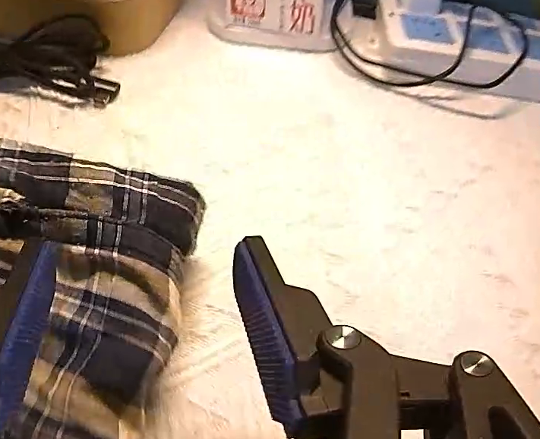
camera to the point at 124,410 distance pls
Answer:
Around 5.0in.
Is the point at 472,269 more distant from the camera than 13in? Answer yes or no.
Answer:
No.
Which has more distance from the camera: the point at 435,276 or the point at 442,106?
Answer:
The point at 442,106.
